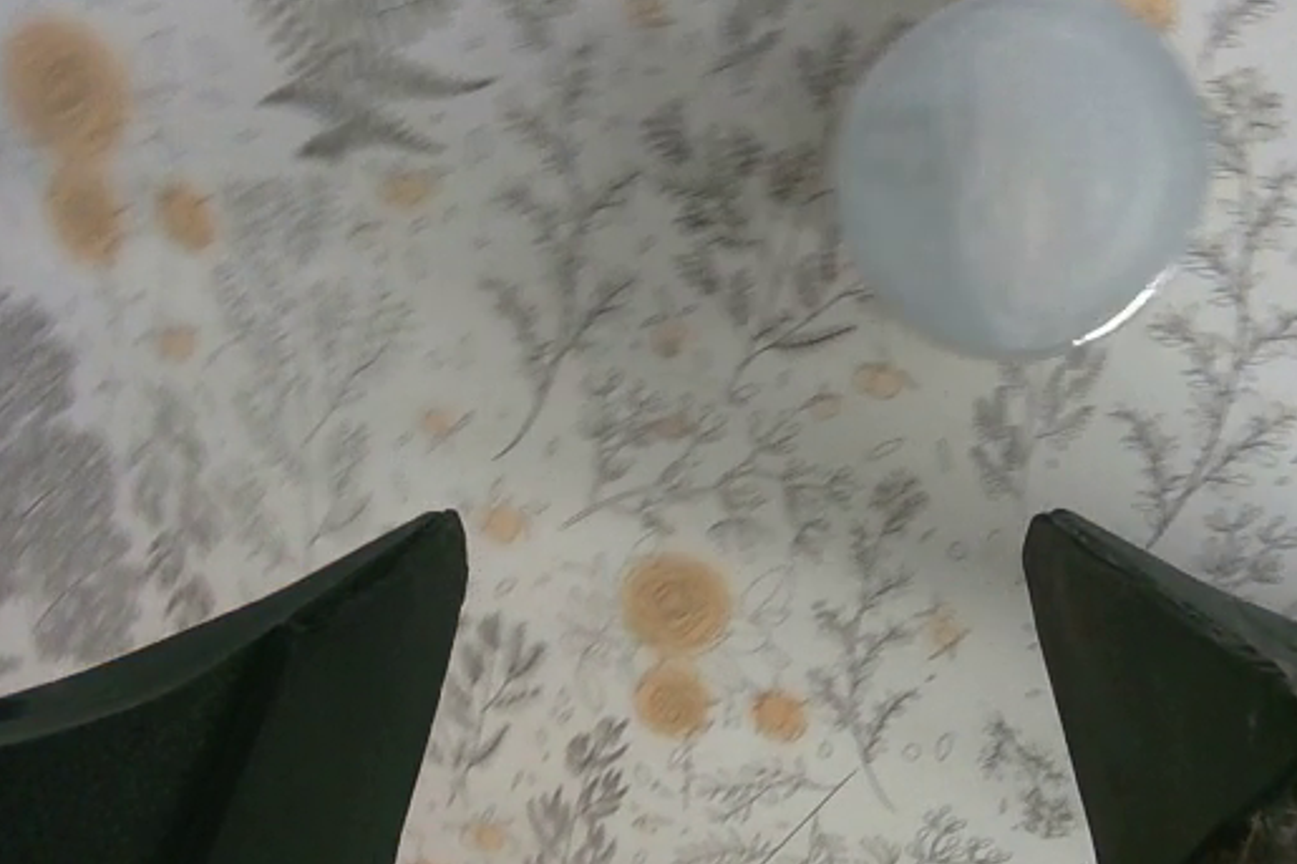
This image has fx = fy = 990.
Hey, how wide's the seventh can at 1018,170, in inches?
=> 2.9
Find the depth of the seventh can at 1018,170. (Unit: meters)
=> 0.199
